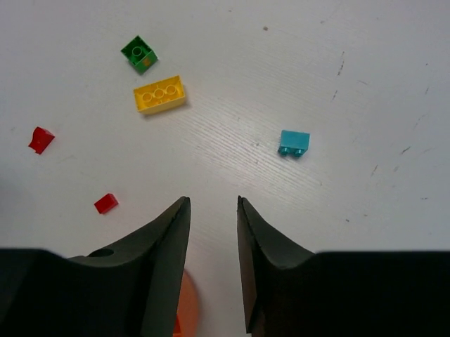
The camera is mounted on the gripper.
How far is the yellow brick near (159, 96) from where the fingertips are? I need it in cm. Reply in plain English.
About 24.5 cm from the yellow brick near (159, 96).

Report the distance the green brick near (139, 54) lies ahead of the fingertips along the gripper's heading. I need it in cm. Reply in plain English.
It's 26.0 cm.

how far in front of the tool tip is the cyan lego near (294, 143), along the approach
I need it in cm. Reply in plain English.
That'd be 14.0 cm.

side-to-side offset of the green brick near (139, 54) from fingertips
I need it in cm. Reply in plain English.
Best guess: 10.6 cm to the left.

